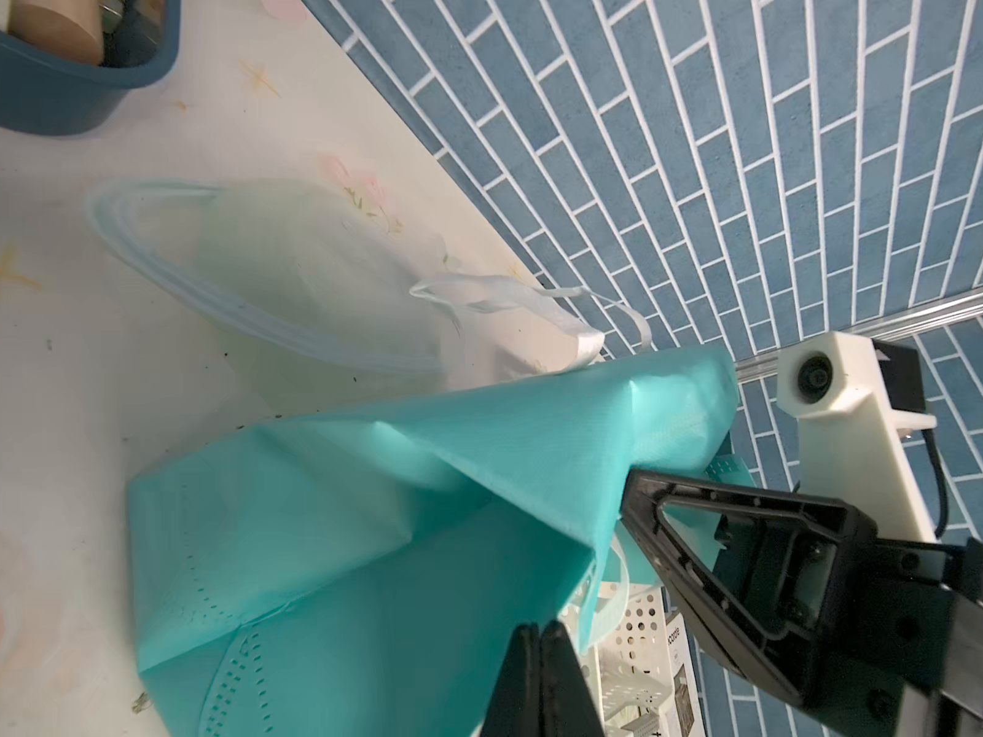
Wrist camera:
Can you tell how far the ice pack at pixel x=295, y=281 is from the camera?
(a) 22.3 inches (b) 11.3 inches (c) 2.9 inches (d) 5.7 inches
b
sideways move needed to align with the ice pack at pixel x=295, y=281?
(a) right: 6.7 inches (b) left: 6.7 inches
b
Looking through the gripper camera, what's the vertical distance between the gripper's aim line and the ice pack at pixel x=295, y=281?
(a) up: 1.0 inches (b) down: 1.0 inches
a
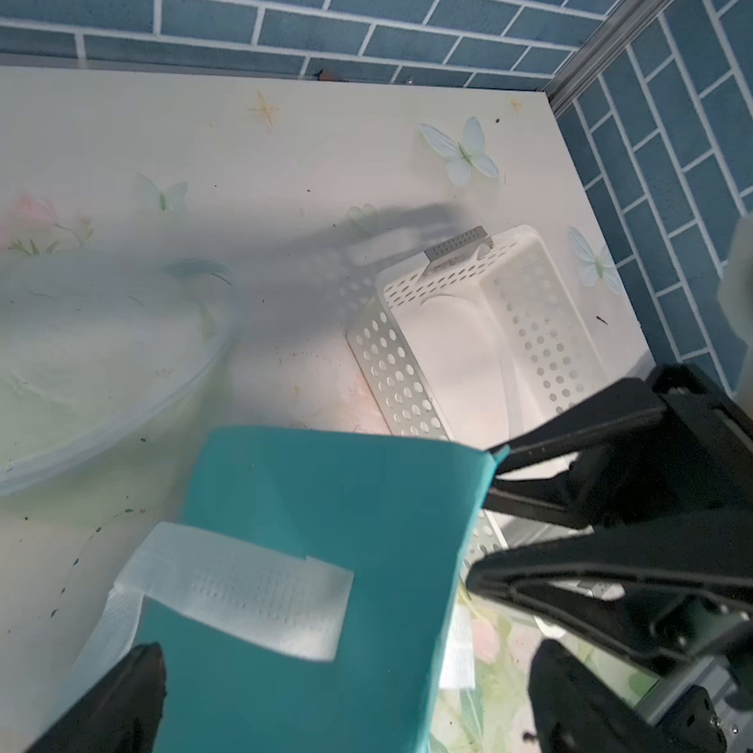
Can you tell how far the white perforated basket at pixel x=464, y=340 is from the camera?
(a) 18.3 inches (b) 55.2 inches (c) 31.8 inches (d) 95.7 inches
a
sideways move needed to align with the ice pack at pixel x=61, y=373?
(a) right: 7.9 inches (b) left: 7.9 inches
b
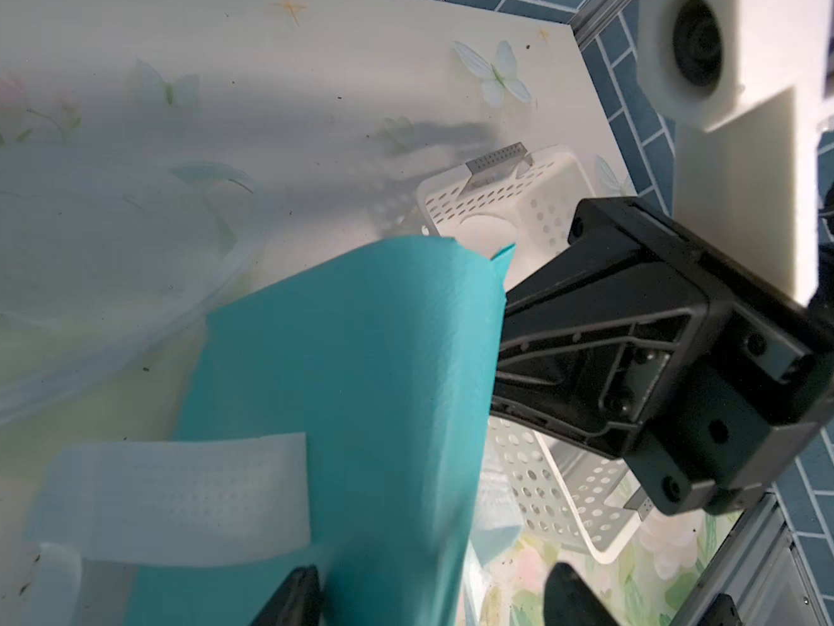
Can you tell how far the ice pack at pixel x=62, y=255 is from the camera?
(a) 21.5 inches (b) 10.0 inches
b
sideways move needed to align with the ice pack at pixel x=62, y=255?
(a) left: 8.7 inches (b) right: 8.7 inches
a
